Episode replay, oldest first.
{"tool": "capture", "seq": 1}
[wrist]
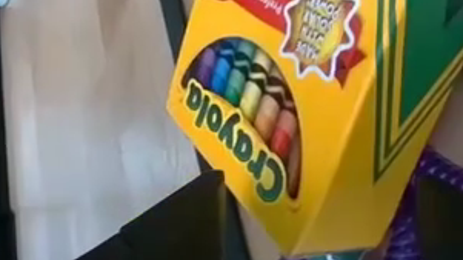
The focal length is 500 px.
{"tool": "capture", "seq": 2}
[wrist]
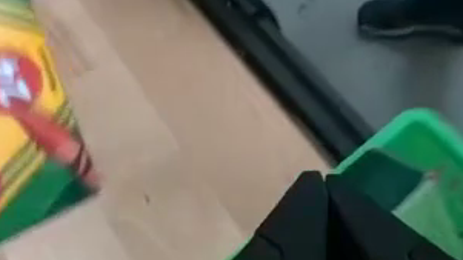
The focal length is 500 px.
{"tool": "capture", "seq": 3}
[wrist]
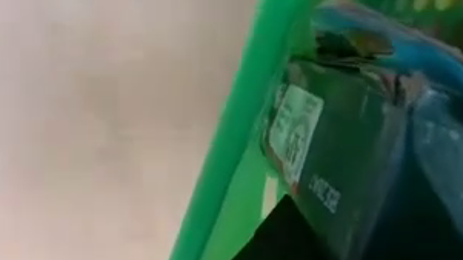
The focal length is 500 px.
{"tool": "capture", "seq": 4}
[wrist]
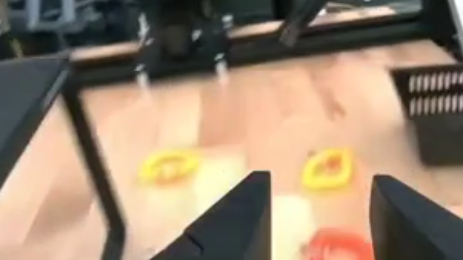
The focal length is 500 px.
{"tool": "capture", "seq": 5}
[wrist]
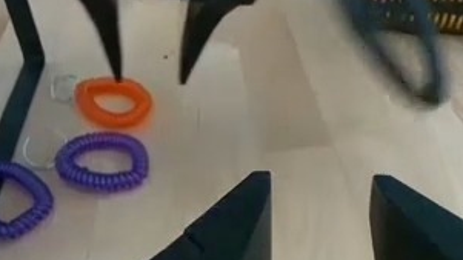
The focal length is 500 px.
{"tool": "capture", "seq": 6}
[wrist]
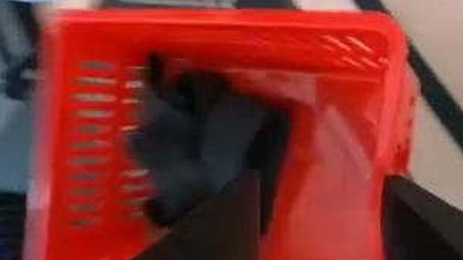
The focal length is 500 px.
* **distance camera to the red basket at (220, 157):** 0.18 m
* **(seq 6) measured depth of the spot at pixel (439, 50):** 0.31 m
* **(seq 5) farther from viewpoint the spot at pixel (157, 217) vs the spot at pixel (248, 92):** the spot at pixel (248, 92)
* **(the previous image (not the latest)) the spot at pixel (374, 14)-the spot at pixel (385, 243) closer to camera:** the spot at pixel (385, 243)
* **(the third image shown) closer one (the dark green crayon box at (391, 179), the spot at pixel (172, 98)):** the dark green crayon box at (391, 179)
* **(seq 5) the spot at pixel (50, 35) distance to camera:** 0.41 m
